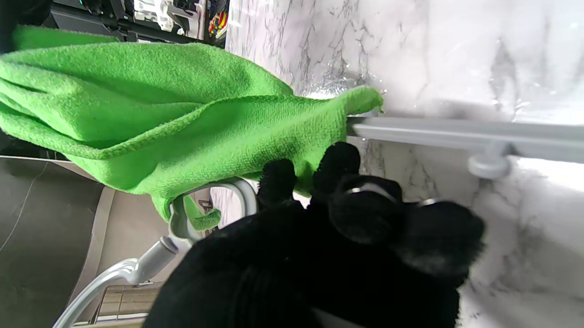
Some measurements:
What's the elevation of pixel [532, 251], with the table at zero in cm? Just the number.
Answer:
0.0
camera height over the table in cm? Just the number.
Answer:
16.4
